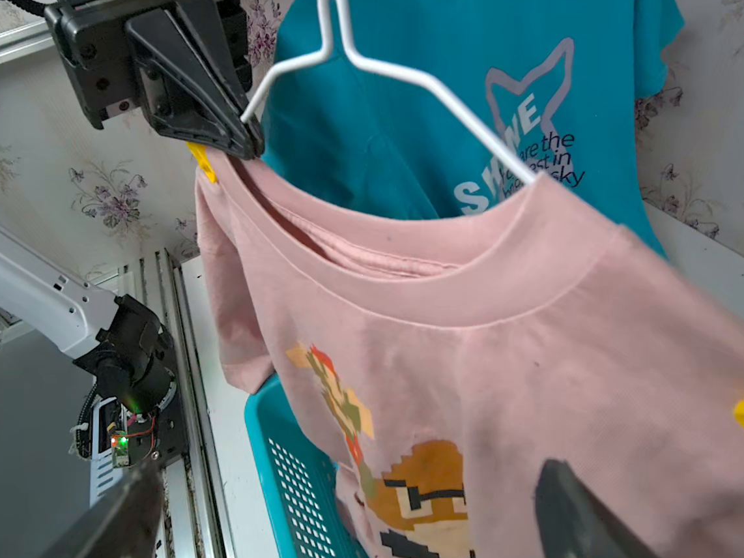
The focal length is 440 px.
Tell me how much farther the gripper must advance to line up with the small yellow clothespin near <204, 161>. 7.6 in
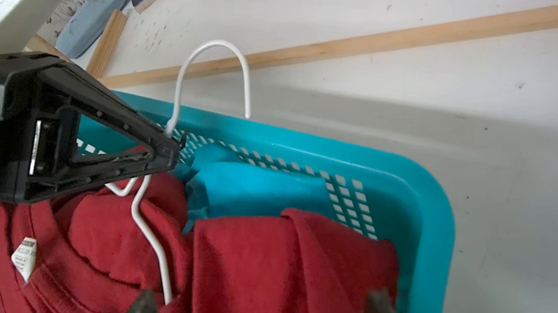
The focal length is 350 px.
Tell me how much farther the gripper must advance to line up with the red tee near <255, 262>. 2.3 in
